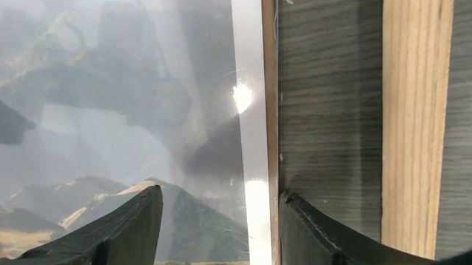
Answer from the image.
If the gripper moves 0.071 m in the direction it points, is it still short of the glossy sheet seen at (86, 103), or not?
no
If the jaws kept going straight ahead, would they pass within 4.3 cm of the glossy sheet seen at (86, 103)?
no
